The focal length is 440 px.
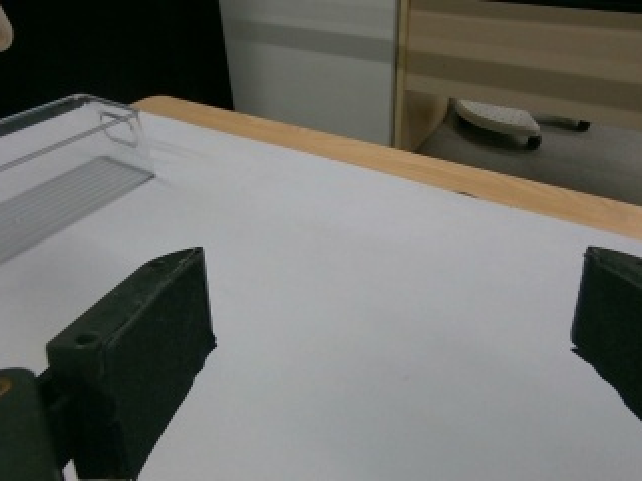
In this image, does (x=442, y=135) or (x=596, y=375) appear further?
(x=442, y=135)

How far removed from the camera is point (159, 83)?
1438 mm

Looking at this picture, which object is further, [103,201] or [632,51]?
[632,51]

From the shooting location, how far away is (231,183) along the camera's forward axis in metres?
0.47

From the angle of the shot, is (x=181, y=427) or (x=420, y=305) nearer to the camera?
(x=181, y=427)

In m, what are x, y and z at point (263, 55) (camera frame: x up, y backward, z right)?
(0.723, -1.715, -0.219)

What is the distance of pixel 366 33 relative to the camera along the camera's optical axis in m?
1.43

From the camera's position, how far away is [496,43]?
126.0cm

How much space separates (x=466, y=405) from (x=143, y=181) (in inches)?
15.23

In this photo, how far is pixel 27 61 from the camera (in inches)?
43.62

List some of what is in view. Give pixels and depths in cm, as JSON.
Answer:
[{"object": "tray", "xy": [21, 205], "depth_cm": 44.4}]

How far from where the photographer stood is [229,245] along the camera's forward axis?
38.2 centimetres

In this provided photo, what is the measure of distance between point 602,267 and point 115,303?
0.09 metres

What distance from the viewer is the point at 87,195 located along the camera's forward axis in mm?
453

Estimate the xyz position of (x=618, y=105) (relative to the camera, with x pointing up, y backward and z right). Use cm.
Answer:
(38.6, -117.0, 84.7)

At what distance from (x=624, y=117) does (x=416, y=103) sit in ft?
2.30

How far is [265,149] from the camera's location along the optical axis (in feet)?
1.71

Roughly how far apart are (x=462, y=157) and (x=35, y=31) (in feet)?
4.71
